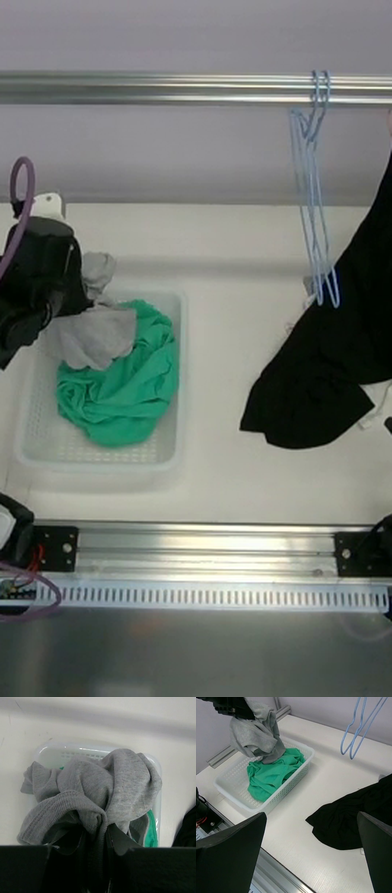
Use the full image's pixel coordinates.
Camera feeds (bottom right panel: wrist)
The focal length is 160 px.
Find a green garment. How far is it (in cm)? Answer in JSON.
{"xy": [273, 772], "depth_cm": 55.3}
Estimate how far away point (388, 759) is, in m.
0.71
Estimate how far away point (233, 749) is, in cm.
83.9
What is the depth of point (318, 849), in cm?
51.3
